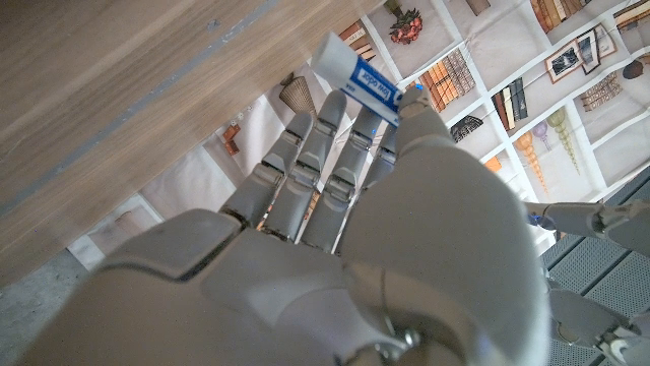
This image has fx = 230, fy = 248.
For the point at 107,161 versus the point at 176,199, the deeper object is the point at 176,199.
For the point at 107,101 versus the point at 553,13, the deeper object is the point at 553,13.
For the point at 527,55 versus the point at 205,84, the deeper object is the point at 527,55.
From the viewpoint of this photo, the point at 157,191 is 54.9 centimeters away.
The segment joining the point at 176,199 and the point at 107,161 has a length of 23.1 centimeters.
